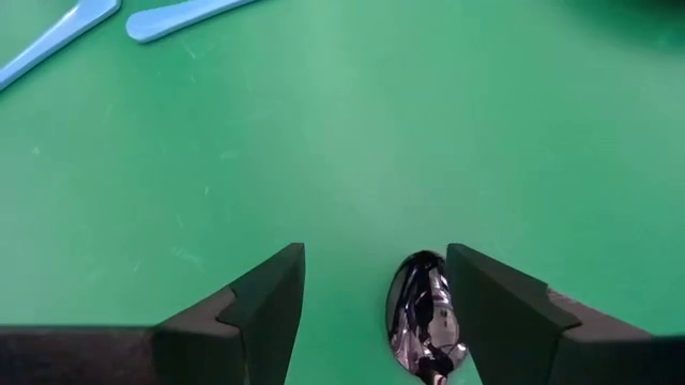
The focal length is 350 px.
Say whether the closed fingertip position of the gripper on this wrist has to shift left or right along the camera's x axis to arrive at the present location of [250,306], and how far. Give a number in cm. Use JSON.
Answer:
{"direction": "left", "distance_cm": 2.8}

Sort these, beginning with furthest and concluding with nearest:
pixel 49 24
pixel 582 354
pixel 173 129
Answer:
1. pixel 49 24
2. pixel 173 129
3. pixel 582 354

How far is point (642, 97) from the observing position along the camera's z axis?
0.202 metres

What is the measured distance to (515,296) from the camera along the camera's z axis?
0.070 m

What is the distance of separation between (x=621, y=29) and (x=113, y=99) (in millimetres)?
320

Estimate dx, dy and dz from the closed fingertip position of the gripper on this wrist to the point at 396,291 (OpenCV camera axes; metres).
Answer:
(0.013, 0.025, 0.046)

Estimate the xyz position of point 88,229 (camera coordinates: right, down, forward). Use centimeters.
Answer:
(-14.5, 2.0, 19.5)

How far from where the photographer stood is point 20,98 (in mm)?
218

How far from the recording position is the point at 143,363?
36mm

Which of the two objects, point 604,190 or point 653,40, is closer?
point 604,190

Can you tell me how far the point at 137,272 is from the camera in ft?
0.617

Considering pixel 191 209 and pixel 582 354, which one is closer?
pixel 582 354

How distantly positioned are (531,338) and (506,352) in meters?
0.010

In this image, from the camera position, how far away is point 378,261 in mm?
184

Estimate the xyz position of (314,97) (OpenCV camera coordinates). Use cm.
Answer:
(-1.8, -5.9, 21.0)

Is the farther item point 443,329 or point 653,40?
point 653,40

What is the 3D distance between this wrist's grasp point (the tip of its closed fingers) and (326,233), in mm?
82

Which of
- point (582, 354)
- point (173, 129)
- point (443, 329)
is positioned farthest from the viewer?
point (173, 129)

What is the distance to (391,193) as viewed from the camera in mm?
193

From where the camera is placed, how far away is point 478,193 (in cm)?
19.1

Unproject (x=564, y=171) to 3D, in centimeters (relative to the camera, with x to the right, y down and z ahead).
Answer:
(12.4, -1.3, 19.2)

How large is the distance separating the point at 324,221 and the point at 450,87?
11.1 cm

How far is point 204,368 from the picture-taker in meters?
0.045

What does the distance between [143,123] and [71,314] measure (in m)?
0.114

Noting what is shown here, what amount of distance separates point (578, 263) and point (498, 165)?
0.215ft

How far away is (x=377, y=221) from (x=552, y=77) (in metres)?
0.139

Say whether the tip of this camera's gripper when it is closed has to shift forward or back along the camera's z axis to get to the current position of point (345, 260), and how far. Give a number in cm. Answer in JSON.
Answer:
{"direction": "forward", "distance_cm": 7.6}
